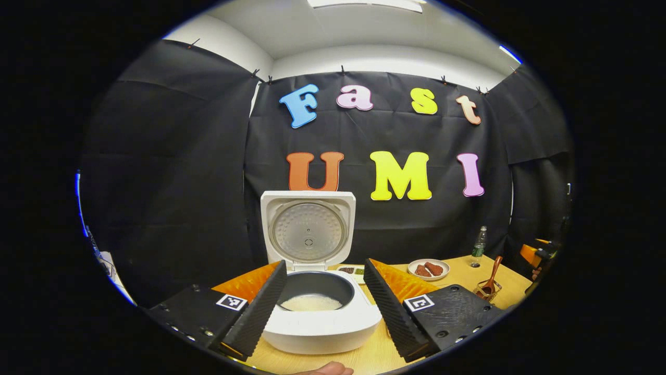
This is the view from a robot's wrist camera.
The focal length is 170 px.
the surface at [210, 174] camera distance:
26 inches.
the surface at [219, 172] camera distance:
28 inches.
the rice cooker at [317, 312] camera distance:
8 inches.
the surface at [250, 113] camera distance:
35 inches.
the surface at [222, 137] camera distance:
28 inches.
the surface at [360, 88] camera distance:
34 inches.
